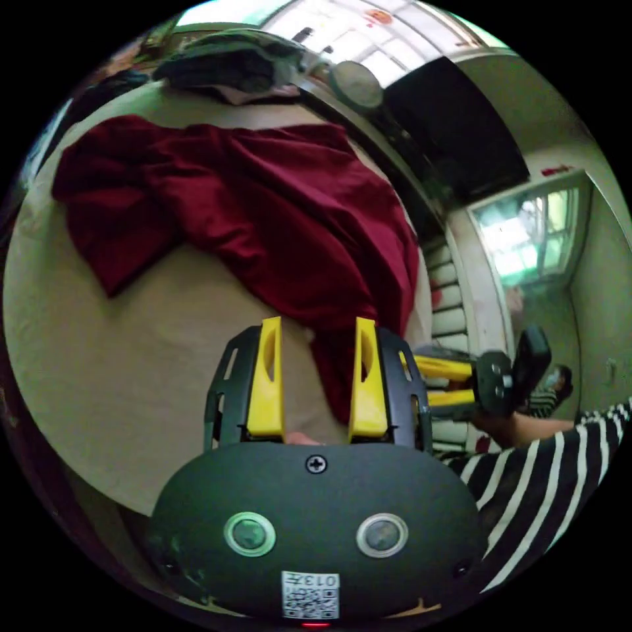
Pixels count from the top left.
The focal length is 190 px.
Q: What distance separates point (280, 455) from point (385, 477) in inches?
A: 1.3
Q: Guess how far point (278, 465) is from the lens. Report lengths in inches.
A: 1.7
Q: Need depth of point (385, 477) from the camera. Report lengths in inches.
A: 1.6
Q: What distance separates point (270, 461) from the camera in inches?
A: 1.8
